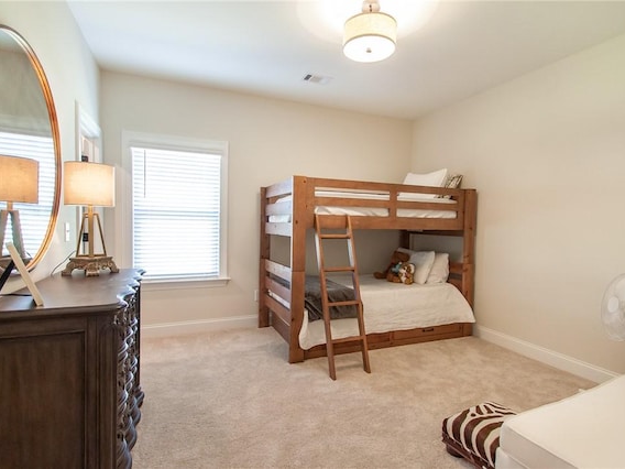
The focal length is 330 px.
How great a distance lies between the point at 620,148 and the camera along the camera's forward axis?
2.55 meters

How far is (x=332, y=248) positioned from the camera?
420 cm

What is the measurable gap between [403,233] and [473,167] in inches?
49.2

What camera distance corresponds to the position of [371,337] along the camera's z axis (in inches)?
128

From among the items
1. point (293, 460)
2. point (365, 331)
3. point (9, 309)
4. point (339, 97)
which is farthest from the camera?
point (339, 97)

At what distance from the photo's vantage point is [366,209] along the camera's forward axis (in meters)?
3.19

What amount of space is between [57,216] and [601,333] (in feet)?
12.9

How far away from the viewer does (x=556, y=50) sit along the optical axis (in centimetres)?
275

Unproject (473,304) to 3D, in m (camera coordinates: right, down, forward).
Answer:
(1.80, 0.78, 3.71)

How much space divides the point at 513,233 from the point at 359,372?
6.75ft

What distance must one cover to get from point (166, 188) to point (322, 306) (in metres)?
2.07

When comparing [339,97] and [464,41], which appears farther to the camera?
[339,97]

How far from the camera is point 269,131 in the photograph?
3.91 meters

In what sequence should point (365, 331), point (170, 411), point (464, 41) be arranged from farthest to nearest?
point (365, 331)
point (464, 41)
point (170, 411)

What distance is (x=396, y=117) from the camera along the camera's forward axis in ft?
15.0

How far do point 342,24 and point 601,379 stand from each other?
335 cm

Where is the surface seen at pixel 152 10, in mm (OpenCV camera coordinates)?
(-1115, -1559, 2302)

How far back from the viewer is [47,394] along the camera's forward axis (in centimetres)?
125

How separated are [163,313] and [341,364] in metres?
1.97

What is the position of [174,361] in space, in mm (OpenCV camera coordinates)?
(-1201, 1106, 2874)

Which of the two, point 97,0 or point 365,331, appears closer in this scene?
point 97,0

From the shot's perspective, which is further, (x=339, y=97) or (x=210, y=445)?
(x=339, y=97)

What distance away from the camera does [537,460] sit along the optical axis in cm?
126
